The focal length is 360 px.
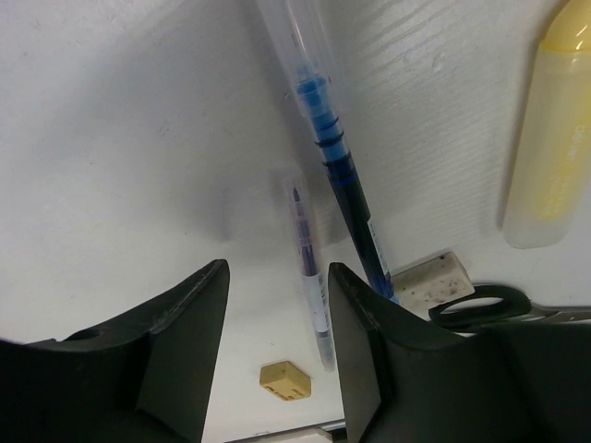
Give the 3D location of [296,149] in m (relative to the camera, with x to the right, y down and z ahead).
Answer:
(0.002, -0.027, 0.124)

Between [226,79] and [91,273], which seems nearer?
[226,79]

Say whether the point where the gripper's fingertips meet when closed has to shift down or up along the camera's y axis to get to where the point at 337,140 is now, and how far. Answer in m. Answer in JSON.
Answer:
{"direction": "up", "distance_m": 0.044}

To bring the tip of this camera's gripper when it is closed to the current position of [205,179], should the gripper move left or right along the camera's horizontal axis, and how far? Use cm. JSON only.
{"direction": "left", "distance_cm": 2.7}

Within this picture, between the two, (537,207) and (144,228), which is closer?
(537,207)

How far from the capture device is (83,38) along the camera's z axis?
10.1cm

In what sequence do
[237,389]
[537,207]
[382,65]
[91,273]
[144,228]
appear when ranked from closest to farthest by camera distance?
1. [382,65]
2. [537,207]
3. [144,228]
4. [91,273]
5. [237,389]

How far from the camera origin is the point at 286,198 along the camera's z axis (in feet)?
0.458

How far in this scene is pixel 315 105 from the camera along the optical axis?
10.5 cm

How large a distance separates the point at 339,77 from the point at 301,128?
2.0 cm

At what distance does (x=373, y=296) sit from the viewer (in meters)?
0.102

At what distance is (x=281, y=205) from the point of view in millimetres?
142

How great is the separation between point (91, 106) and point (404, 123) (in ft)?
0.331

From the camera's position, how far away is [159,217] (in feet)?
0.483

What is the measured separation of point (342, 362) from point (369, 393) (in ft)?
0.137

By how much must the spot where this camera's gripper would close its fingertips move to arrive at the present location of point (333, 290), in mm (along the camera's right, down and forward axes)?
(21, 7, -13)

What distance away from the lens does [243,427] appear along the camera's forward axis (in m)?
0.330

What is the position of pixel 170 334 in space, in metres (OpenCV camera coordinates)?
(-0.028, 0.025, 0.083)

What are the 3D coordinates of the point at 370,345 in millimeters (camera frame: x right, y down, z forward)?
(16, 25, 75)

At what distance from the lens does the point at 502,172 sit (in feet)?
0.425

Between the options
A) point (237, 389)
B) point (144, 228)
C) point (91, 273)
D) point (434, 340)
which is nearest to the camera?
point (434, 340)

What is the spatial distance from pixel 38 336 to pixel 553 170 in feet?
0.897

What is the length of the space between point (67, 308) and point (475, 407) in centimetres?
21.3

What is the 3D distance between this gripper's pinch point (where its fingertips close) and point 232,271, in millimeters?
32

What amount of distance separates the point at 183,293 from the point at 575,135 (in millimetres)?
126

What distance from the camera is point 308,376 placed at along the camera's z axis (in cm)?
25.2
